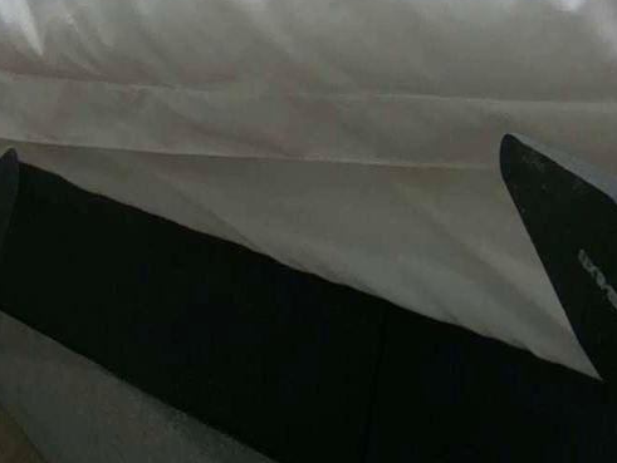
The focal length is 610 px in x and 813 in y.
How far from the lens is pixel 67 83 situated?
1.144 feet

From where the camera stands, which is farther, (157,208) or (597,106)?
(157,208)

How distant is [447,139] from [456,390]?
0.141m

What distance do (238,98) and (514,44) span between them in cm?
13.2

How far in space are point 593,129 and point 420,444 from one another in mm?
196

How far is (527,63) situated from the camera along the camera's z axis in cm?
26.3

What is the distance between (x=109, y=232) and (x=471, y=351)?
0.839 feet

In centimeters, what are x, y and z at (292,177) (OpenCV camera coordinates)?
(-1.0, -2.3, 35.0)

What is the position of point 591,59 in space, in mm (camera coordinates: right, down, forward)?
(109, -52, 256)

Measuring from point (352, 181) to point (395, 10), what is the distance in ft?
0.290

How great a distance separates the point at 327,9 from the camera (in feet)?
0.900

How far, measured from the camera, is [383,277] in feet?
1.178

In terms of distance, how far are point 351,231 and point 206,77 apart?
10.4 centimetres

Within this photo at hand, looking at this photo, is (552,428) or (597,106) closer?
(597,106)

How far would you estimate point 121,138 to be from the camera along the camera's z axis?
0.353 meters

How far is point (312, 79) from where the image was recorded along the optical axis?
29.5 centimetres

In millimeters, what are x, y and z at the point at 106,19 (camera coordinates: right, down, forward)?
(-110, -87, 316)

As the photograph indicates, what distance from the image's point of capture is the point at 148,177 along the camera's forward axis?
1.279 ft

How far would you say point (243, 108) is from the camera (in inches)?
12.50

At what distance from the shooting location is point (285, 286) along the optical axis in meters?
0.413
